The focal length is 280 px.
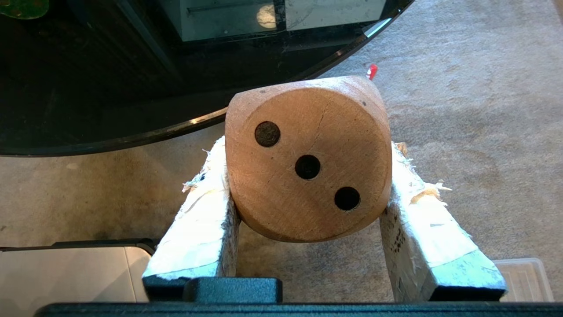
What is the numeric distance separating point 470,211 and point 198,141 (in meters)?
0.65

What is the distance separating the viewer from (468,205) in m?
0.63

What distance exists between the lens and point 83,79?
257 mm

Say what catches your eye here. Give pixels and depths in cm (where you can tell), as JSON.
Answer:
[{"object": "beige die", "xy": [308, 160]}, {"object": "table", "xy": [109, 110], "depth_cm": 24.7}]

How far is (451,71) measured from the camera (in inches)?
28.02

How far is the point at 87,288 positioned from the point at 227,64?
0.36 metres

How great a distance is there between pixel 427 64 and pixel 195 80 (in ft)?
2.22

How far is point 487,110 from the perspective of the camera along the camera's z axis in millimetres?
680

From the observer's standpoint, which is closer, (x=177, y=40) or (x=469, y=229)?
(x=177, y=40)

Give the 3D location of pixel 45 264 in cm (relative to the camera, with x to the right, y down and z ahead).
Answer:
(-32.8, 14.5, 39.1)

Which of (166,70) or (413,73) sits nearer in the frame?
(166,70)

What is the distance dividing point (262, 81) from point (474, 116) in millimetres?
650

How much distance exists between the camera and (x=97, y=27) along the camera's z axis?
0.27m

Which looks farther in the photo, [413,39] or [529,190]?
[413,39]

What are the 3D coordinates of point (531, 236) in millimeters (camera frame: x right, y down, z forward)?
(543, 164, 603)

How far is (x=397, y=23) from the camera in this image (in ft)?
2.48

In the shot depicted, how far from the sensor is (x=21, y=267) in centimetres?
39.3

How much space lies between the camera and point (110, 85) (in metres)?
0.25
